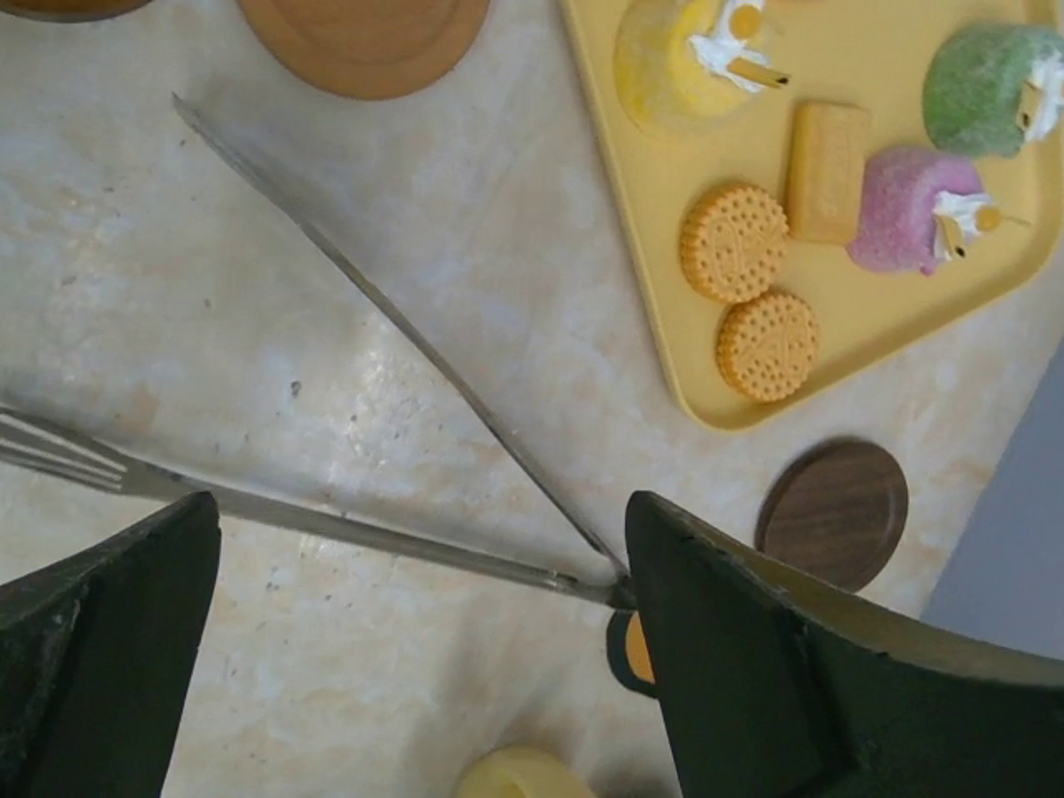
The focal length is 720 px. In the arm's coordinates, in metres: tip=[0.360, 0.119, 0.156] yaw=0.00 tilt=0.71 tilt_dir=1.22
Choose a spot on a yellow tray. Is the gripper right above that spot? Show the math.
Yellow tray: pixel (853, 45)
Going straight down, the gripper lands at: (328, 385)
Offset right in the image: about 0.220 m
Offset up in the image: about 0.136 m
Image right, in the arm's axes = (cos(yaw), sin(yaw)) = (cos(0.00), sin(0.00)) = (1.000, 0.000)
Image up, in the arm's axes = (-sin(yaw), cos(yaw)) = (0.000, 1.000)
Move = offset right * image right + offset up * image up = 0.220 * (1.000, 0.000) + 0.136 * (0.000, 1.000) = (0.220, 0.136) m
New position = tip + move = (0.360, 0.119) + (0.220, 0.136) = (0.580, 0.255) m
Length of the move = sqrt(0.220^2 + 0.136^2) = 0.259 m
Lined up (within 0.02 m)? 0.259 >= 0.02, so no
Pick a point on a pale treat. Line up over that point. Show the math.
Pale treat: pixel (1006, 78)
Going straight down, the gripper lands at: (328, 385)
Offset right in the image: about 0.272 m
Offset up in the image: about 0.121 m
Image right, in the arm's axes = (cos(yaw), sin(yaw)) = (cos(0.00), sin(0.00)) = (1.000, 0.000)
Image up, in the arm's axes = (-sin(yaw), cos(yaw)) = (0.000, 1.000)
Move = offset right * image right + offset up * image up = 0.272 * (1.000, 0.000) + 0.121 * (0.000, 1.000) = (0.272, 0.121) m
New position = tip + move = (0.360, 0.119) + (0.272, 0.121) = (0.632, 0.240) m
Length of the move = sqrt(0.272^2 + 0.121^2) = 0.298 m
Lined up before moving (within 0.02 m)? 0.298 >= 0.02, so no
